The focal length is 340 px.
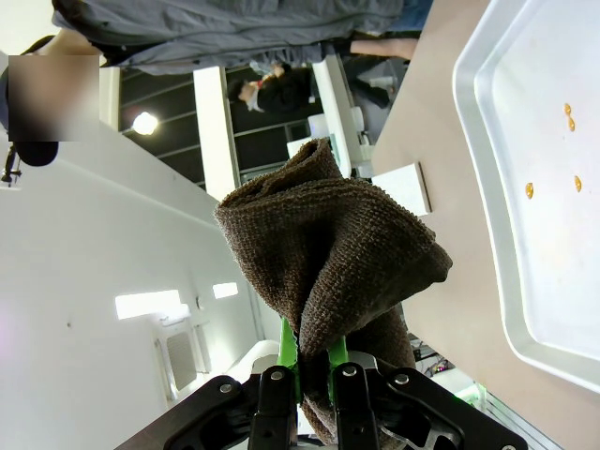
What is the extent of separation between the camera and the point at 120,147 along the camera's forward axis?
104.01 inches

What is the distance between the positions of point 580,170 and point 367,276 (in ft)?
0.82

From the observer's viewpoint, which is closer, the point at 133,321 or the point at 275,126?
the point at 133,321

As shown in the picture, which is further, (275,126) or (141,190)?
(275,126)

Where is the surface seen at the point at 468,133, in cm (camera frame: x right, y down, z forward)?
(20.9, -12.3, 37.6)

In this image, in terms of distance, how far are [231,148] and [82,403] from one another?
5.21 m

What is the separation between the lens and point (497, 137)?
34.6 centimetres

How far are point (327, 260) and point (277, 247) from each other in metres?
0.02

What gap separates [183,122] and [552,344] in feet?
21.71

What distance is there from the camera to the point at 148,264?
2816 mm

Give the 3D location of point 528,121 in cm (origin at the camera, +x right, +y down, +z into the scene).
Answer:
(23.1, -11.3, 27.8)

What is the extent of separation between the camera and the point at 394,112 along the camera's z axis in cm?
75.0

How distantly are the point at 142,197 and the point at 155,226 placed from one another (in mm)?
314

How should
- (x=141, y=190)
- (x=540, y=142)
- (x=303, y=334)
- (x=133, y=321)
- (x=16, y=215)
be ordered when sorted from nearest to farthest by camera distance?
(x=303, y=334), (x=540, y=142), (x=16, y=215), (x=133, y=321), (x=141, y=190)

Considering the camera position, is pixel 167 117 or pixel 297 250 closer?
pixel 297 250

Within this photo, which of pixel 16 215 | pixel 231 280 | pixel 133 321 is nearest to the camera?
pixel 16 215

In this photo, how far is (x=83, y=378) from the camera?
1.65m

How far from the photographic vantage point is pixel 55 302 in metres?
1.60

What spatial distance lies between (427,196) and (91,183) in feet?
7.76

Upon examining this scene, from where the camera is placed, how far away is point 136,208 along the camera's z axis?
2.80 m

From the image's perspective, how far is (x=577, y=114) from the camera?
0.20 m

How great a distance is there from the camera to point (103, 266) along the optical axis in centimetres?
216.0

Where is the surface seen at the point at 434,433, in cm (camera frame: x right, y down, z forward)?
(3.7, 5.5, 7.7)
